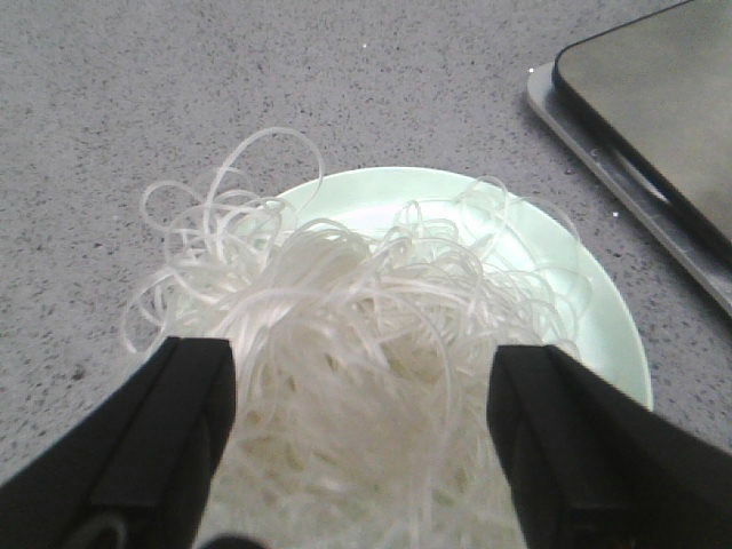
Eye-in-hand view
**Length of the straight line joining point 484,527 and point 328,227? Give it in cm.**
~14.4 centimetres

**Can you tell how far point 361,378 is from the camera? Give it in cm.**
It's about 16.6 centimetres away.

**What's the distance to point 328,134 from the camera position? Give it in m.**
About 0.304 metres from the camera.

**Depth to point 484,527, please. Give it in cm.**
Approximately 15.9 centimetres.

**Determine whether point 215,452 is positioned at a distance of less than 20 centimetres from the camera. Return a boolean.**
true

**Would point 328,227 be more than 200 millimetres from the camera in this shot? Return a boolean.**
true

